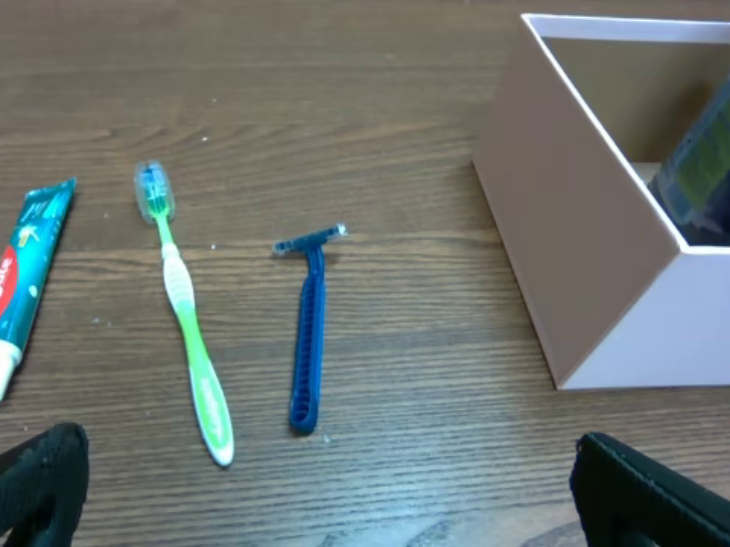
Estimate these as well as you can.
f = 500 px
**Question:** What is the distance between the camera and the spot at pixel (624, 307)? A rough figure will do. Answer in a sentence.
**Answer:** Along the camera's viewing axis, the spot at pixel (624, 307) is 8 inches out.

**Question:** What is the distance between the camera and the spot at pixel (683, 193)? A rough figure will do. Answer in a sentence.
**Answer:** Along the camera's viewing axis, the spot at pixel (683, 193) is 11 inches out.

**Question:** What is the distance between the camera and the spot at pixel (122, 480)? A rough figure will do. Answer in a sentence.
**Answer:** Along the camera's viewing axis, the spot at pixel (122, 480) is 8 inches out.

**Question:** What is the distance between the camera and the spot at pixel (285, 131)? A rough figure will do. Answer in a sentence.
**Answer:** Along the camera's viewing axis, the spot at pixel (285, 131) is 14 inches out.

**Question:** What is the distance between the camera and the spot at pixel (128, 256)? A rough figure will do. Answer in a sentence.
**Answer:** Along the camera's viewing axis, the spot at pixel (128, 256) is 11 inches out.

